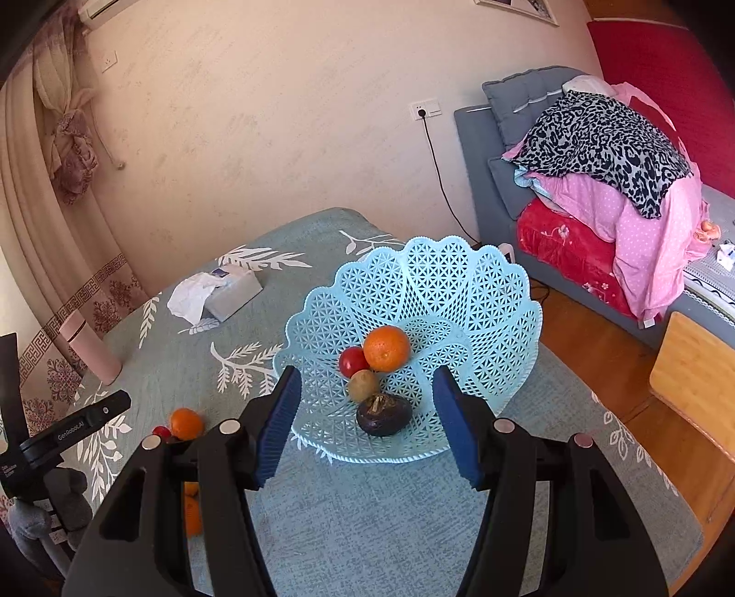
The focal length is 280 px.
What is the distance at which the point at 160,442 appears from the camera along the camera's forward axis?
0.201 ft

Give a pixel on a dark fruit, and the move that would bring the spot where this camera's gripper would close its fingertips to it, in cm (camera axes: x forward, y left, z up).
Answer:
(384,416), offset (5.4, -1.3, -4.2)

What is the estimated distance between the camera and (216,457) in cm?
6.1

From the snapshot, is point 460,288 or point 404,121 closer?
point 460,288

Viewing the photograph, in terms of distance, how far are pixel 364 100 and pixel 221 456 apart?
52.88 inches

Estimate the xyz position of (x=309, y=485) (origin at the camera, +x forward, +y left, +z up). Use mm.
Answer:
(182, 42, -142)

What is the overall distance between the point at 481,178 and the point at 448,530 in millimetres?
1521

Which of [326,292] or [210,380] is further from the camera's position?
[210,380]

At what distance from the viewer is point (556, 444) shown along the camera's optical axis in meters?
0.065

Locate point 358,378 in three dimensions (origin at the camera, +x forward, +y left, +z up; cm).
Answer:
(22.2, 0.4, -6.2)

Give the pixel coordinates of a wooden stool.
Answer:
(694, 367)

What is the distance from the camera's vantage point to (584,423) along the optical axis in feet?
0.460

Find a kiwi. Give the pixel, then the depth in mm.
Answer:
(363,384), 219 mm

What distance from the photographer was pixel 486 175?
1258mm

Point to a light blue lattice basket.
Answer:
[414, 257]

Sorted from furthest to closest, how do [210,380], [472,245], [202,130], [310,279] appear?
[472,245] > [202,130] > [310,279] > [210,380]

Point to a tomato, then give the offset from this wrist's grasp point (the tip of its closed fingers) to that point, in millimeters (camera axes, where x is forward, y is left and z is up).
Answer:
(352, 360), offset (112, 11, -15)

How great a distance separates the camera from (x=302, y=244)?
0.540 metres

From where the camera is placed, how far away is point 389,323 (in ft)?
0.948

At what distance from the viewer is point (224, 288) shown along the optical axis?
0.403m

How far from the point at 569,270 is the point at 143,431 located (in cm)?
145.9

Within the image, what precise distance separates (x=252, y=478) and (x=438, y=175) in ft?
4.918
